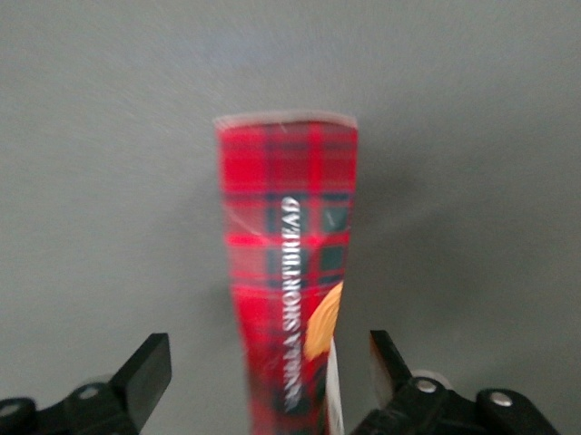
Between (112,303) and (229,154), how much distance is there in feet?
0.453

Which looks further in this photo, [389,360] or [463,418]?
[389,360]

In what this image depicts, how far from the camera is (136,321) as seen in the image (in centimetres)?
20.8

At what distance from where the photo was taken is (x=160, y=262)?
0.199m

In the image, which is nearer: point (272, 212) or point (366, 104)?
point (272, 212)

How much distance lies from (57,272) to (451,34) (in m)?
0.246

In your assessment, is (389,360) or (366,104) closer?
(389,360)

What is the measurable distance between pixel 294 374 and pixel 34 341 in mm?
177

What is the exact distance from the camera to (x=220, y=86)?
0.579 feet

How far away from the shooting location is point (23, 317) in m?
0.207

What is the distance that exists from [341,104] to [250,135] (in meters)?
0.083

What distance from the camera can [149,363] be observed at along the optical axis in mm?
119

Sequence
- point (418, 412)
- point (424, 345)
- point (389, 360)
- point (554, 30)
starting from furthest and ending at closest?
point (424, 345)
point (554, 30)
point (389, 360)
point (418, 412)

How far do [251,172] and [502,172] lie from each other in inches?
5.77

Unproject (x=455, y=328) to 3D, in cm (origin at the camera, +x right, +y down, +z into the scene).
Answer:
(9.9, 6.5, 21.4)

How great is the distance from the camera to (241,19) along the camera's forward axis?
6.68 inches

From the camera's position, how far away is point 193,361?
215mm

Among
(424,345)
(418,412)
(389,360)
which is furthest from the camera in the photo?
(424,345)

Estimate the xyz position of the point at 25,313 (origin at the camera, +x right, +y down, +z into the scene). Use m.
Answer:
(-0.157, 0.054, 0.206)

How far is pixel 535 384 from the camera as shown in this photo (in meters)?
0.222

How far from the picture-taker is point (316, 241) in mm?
123

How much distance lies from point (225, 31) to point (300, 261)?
12.3cm

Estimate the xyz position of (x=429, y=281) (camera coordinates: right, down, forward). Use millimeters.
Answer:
(81, 35, 207)
